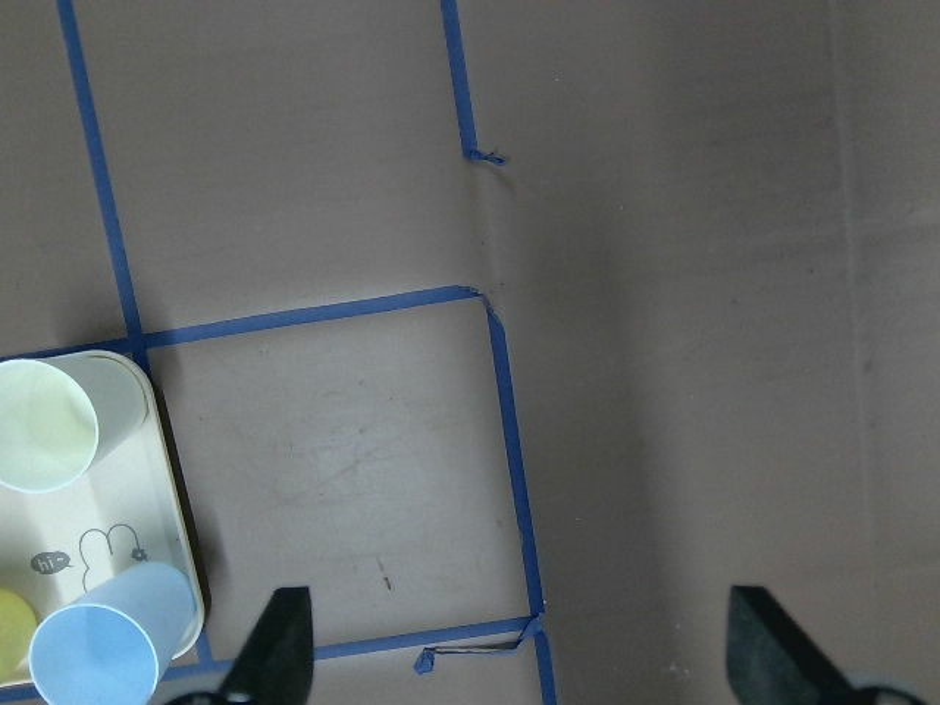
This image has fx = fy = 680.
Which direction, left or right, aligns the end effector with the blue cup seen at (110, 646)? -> That's left.
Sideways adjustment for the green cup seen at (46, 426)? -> For the green cup seen at (46, 426): 29.9 centimetres to the left.
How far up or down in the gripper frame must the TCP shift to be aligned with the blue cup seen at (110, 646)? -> Looks like 16.9 centimetres down.
